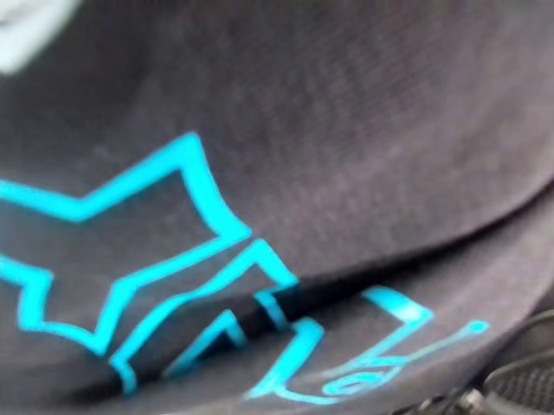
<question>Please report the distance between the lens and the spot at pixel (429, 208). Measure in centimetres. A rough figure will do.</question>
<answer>Approximately 7 cm.</answer>
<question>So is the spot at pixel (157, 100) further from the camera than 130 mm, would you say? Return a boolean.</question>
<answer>False</answer>
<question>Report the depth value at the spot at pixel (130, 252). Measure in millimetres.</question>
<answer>70 mm, roughly.</answer>
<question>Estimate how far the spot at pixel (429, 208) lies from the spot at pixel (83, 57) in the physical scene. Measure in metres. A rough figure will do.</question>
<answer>~0.09 m</answer>
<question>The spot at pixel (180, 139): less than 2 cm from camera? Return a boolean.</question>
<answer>False</answer>
